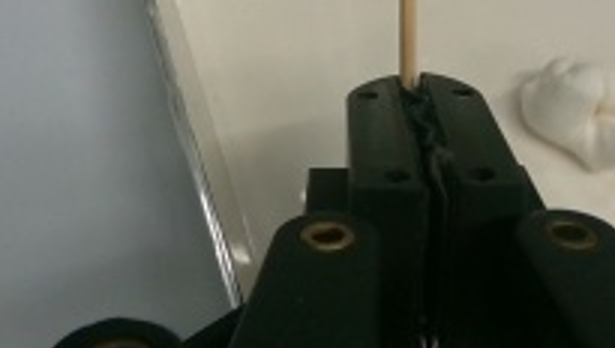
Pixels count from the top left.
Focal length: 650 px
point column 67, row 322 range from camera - 113 millimeters.
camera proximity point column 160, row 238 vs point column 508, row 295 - Point column 508, row 295.
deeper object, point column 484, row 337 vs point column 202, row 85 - Point column 202, row 85.
